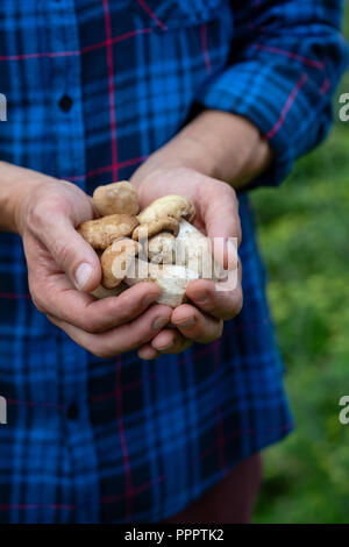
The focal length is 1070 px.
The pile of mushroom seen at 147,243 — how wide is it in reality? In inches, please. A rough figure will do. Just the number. 4
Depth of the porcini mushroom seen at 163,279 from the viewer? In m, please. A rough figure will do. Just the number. 0.90
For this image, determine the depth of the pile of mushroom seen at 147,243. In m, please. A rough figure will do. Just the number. 0.92
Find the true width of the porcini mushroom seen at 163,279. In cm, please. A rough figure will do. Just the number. 3
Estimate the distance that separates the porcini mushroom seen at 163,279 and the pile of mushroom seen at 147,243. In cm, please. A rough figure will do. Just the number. 4
